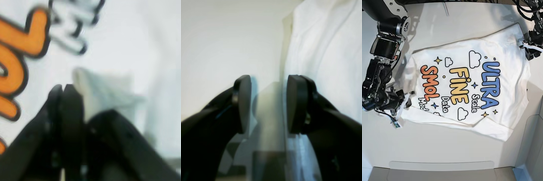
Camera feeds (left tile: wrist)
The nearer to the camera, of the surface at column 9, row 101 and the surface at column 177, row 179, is the surface at column 177, row 179.
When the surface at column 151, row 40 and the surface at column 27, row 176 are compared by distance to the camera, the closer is the surface at column 27, row 176.
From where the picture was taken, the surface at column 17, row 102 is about 171 millimetres away.
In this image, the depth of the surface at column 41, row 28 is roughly 161 millimetres.
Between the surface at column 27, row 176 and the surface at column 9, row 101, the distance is 113 millimetres.
